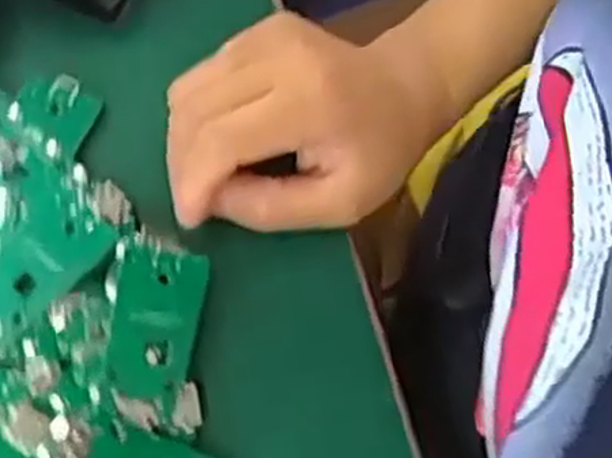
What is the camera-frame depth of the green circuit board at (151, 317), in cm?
35.3
